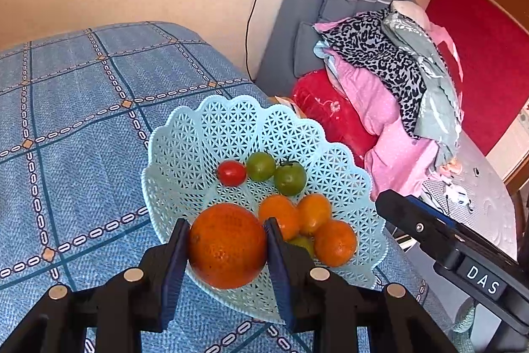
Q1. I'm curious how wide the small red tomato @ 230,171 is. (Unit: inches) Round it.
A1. 1

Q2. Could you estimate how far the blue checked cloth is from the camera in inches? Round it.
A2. 9

